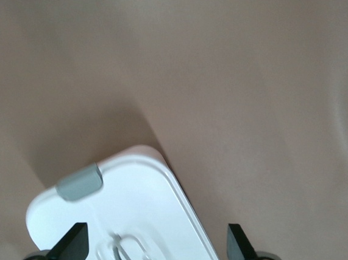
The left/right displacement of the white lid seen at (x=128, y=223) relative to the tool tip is 55 millimetres to the left.
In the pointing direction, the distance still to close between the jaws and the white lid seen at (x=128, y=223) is 175 millimetres.
